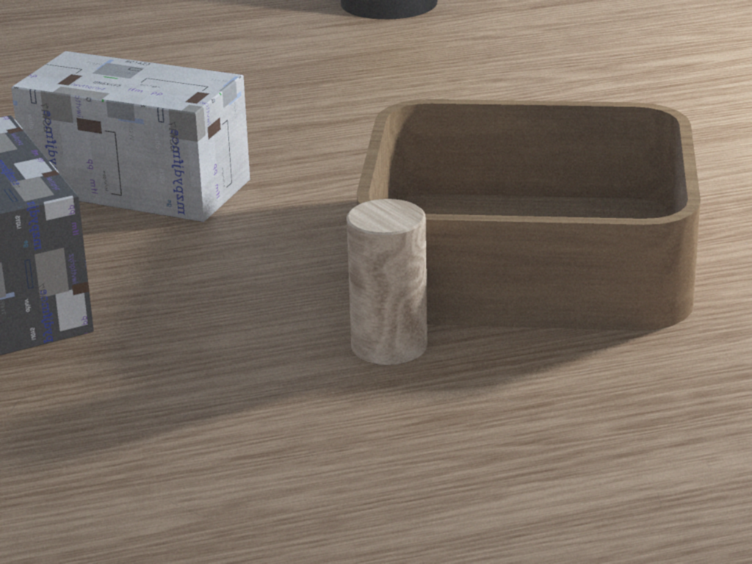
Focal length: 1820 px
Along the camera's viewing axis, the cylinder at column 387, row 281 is 914 mm out.
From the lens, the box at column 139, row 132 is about 1078 mm away.
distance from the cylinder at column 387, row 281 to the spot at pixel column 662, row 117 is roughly 241 mm
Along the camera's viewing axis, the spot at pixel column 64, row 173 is 1114 mm out.
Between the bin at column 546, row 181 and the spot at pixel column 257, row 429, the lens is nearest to the spot at pixel column 257, row 429.
